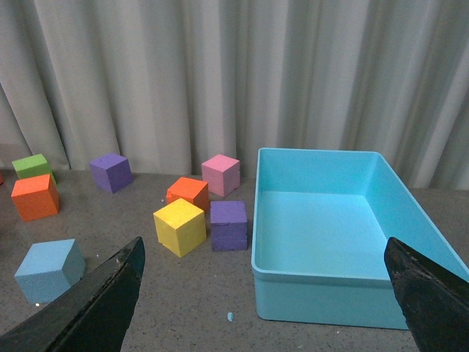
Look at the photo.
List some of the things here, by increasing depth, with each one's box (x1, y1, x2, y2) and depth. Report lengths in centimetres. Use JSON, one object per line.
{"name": "light blue cube", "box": [15, 239, 85, 304], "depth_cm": 37.3}
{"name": "yellow cube", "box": [153, 199, 207, 257], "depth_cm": 44.4}
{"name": "purple cube", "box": [210, 200, 248, 251], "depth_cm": 45.4}
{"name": "orange cube", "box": [166, 177, 210, 212], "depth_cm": 52.9}
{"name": "orange cube", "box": [11, 174, 59, 221], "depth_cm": 54.6}
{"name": "light blue plastic bin", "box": [251, 148, 469, 329], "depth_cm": 55.2}
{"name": "pink cube", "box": [202, 154, 240, 197], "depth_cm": 60.2}
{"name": "purple cube", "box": [89, 153, 133, 193], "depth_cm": 62.6}
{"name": "green cube", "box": [12, 154, 56, 185], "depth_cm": 63.7}

